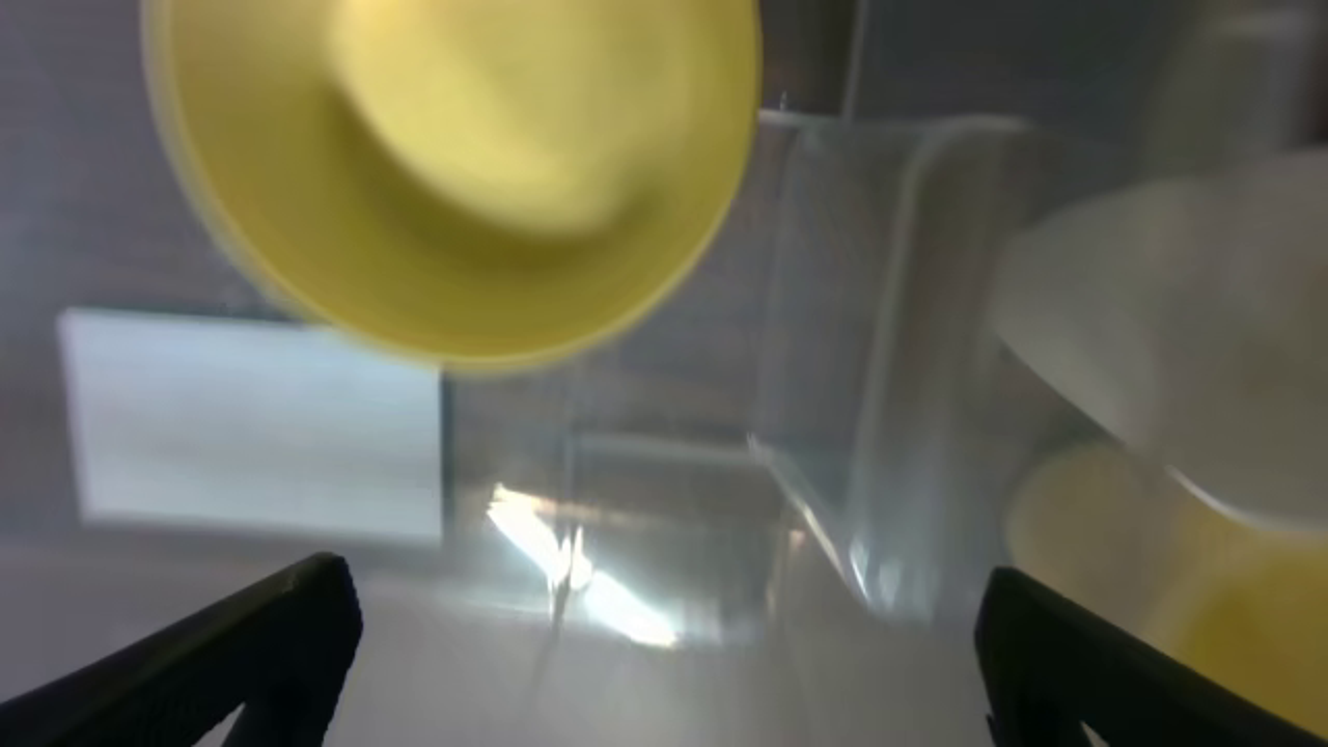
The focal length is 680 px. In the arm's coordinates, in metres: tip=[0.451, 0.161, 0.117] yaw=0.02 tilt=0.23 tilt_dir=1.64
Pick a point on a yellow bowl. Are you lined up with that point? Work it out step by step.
Yellow bowl: pixel (478, 297)
Going straight down, the gripper lands at: (663, 400)
Offset right in the image ≈ -0.047 m
Offset up in the image ≈ 0.037 m
Image right, in the arm's axes = (cos(yaw), sin(yaw)) = (cos(0.02), sin(0.02)) = (1.000, 0.020)
Image up, in the arm's axes = (-sin(yaw), cos(yaw)) = (-0.020, 1.000)
Move = offset right * image right + offset up * image up = -0.047 * (1.000, 0.020) + 0.037 * (-0.020, 1.000) = (-0.048, 0.036) m
New position = tip + move = (0.451, 0.161) + (-0.048, 0.036) = (0.403, 0.197) m
Distance to move = sqrt((-0.048)^2 + 0.036^2) = 0.060 m
Lined up (within 0.02 m)? 0.060 >= 0.02, so no
